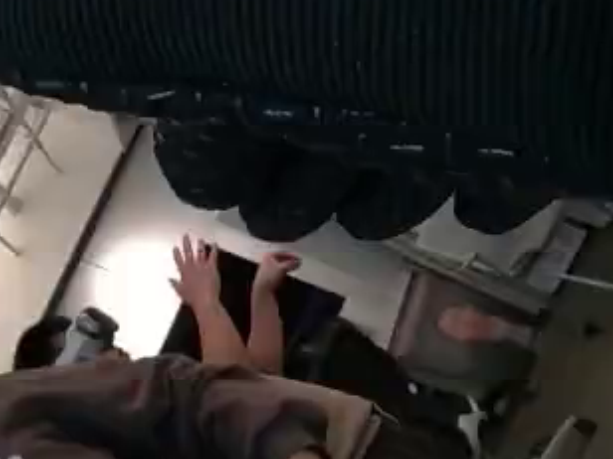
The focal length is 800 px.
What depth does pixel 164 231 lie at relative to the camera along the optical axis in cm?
458.5

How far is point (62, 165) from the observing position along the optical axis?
468.3 cm

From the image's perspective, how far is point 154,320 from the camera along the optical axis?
4.410 meters

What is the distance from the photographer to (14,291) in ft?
14.624

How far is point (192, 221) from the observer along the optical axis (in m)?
4.597

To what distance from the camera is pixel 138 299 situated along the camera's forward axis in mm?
4458

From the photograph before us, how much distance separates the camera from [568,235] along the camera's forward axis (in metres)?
3.706

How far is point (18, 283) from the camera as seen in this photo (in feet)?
14.675

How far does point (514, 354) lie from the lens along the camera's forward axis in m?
3.938

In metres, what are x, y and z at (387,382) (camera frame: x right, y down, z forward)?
(0.270, 0.515, 2.660)
